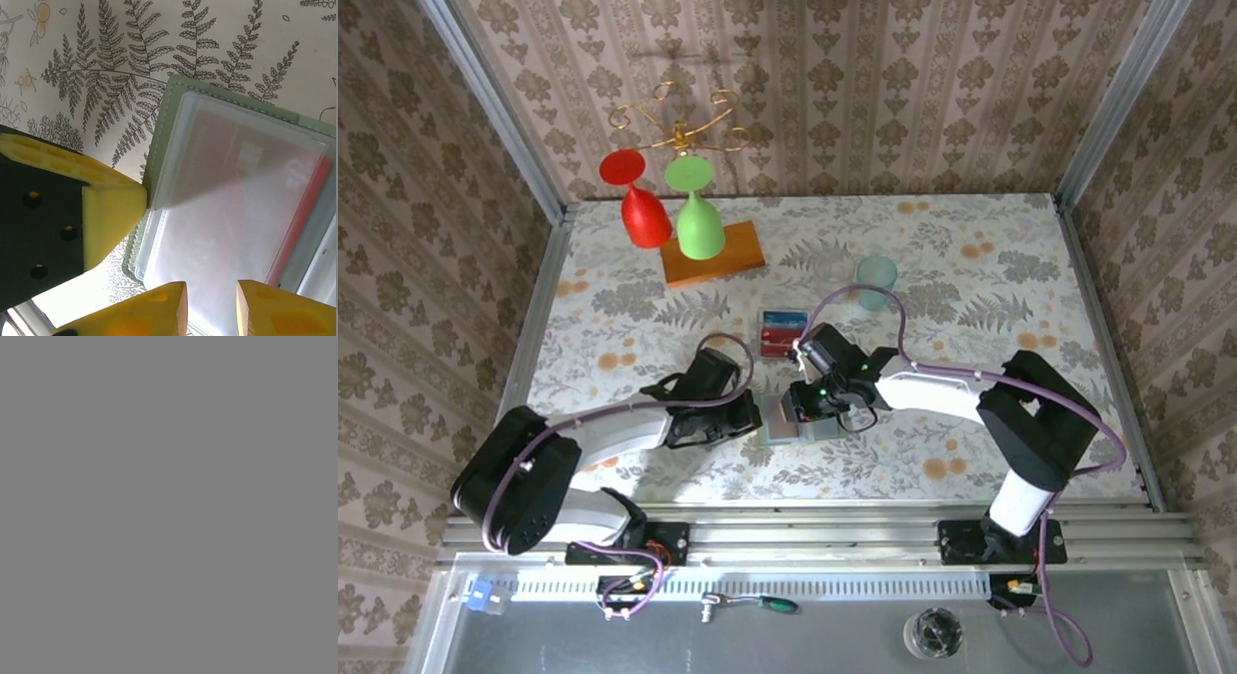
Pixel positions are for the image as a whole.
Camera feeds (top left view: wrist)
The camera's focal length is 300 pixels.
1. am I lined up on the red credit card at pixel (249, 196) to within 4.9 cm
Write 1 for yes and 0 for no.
1
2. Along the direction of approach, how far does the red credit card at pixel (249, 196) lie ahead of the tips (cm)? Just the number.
3.2
